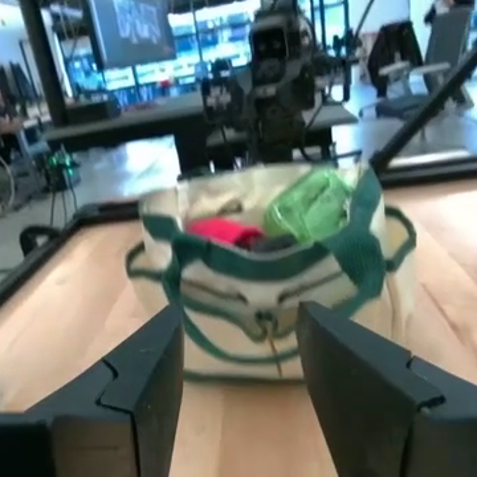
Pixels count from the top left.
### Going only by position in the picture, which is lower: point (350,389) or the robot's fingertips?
Point (350,389)

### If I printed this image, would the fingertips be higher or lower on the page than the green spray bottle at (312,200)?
Lower

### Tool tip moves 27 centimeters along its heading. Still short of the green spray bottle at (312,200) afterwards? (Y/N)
N

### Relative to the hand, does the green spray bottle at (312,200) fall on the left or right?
Right

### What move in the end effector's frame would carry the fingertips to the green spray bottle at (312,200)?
7.2 centimeters right, 2.1 centimeters down and 20.4 centimeters forward

